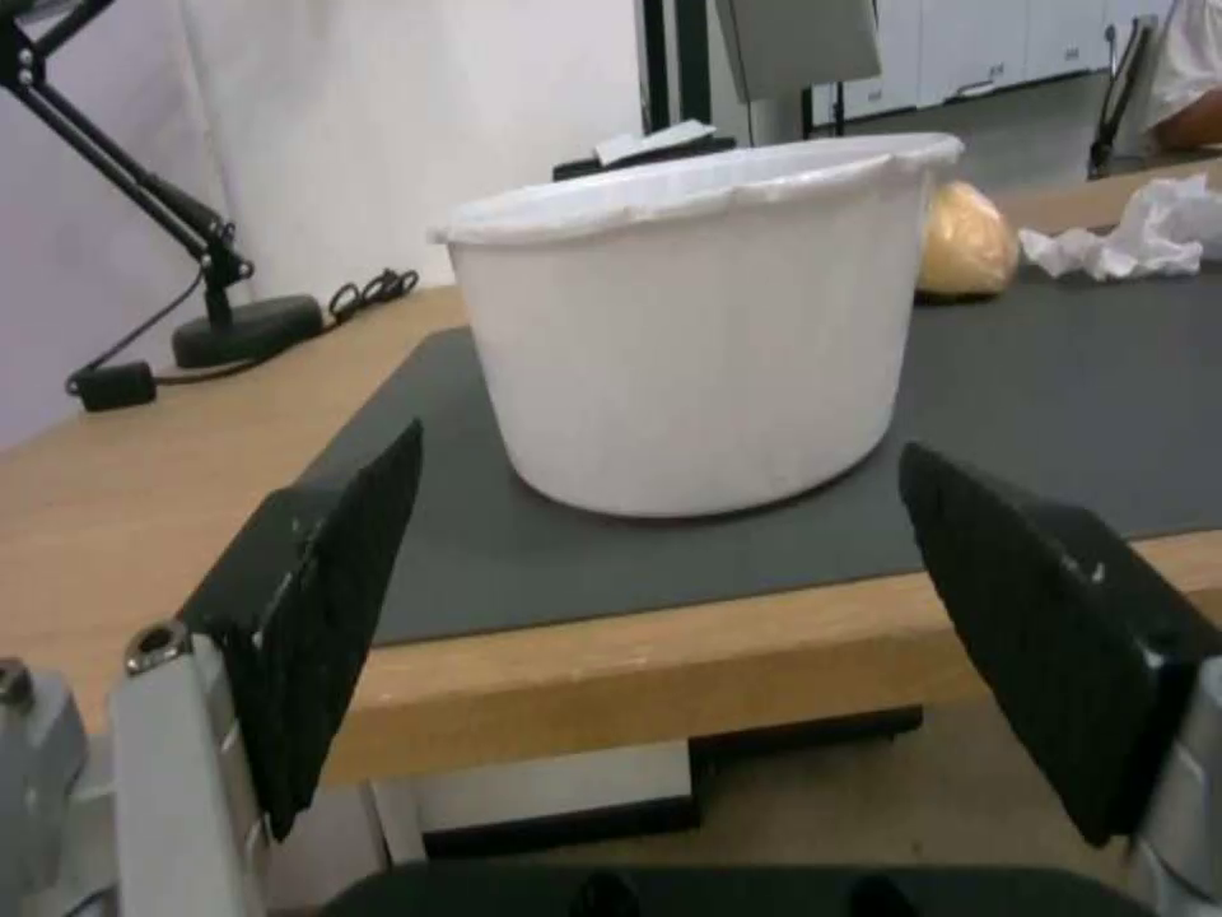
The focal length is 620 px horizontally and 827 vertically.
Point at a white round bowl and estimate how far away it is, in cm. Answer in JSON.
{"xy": [695, 317], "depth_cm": 21.1}
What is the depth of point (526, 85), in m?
0.768
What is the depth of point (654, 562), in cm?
23.8
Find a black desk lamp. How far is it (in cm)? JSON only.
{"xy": [222, 265], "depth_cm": 62.4}
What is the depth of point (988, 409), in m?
0.292
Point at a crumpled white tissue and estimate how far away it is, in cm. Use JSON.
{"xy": [1134, 231], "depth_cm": 41.3}
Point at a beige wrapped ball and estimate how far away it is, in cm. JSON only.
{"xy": [965, 240], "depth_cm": 40.1}
